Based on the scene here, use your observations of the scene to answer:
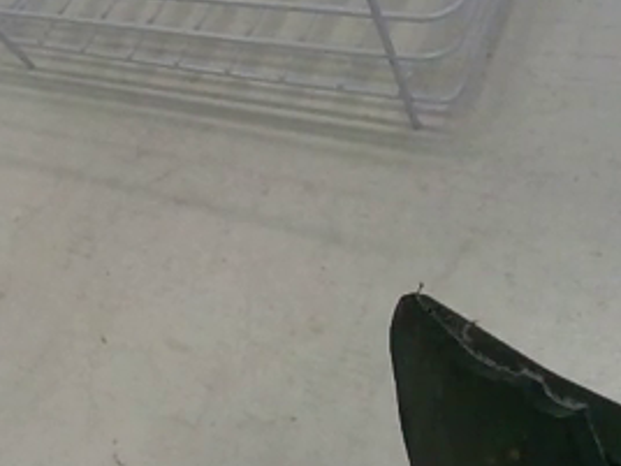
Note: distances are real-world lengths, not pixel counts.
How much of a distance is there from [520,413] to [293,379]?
0.890ft

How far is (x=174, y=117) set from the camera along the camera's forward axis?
461mm

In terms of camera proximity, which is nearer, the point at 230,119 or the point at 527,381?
the point at 527,381

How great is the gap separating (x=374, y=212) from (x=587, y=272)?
0.294ft

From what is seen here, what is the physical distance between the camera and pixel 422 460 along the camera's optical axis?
5.44 inches

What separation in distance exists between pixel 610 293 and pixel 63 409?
22.6 cm

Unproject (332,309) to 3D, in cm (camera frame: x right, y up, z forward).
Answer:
(0.8, -3.1, 38.0)

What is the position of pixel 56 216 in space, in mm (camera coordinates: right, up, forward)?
(-128, 8, 446)

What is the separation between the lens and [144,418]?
14.74 inches

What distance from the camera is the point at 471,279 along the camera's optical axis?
373 mm

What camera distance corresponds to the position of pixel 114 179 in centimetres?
44.9

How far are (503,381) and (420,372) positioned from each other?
0.03 meters

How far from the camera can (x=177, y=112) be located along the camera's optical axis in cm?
46.3

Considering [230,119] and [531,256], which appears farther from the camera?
[230,119]

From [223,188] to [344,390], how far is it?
0.391ft

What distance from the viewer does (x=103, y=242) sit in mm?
429

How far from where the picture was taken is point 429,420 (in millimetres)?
134

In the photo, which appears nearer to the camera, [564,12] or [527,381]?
[527,381]

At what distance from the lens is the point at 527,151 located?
0.40 m

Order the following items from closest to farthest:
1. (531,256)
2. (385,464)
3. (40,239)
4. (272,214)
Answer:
(385,464) → (531,256) → (272,214) → (40,239)

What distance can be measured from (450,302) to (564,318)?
0.139ft

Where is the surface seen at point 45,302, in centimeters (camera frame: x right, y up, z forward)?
(-12.6, -3.3, 41.9)

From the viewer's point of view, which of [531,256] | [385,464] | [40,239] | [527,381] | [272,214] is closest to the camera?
[527,381]
